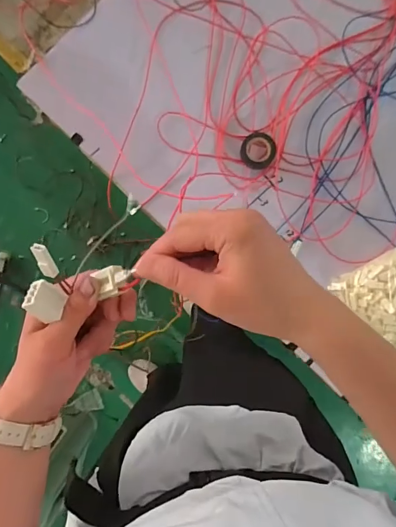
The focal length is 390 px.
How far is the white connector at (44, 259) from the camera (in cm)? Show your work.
Edges: (34, 243), (54, 278)
Physical span ≈ 2.8 cm
Span in pixels = √((54 - 34)² + (278 - 243)²) = 40 px
Depth = focal length · physical span / span in pixels = 390 · 2.8 / 40 = 27.3 cm
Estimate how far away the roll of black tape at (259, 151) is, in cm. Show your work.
Edges: (258, 131), (258, 170)
Physical span ≈ 6.1 cm
Span in pixels = 170 - 131 = 39 px
Depth = focal length · physical span / span in pixels = 390 · 6.1 / 39 = 61.0 cm
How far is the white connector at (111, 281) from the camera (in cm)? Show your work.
Edges: (94, 286), (132, 273)
Physical span ≈ 2.8 cm
Span in pixels = √((132 - 94)² + (286 - 273)²) = 40 px
Depth = focal length · physical span / span in pixels = 390 · 2.8 / 40 = 27.3 cm
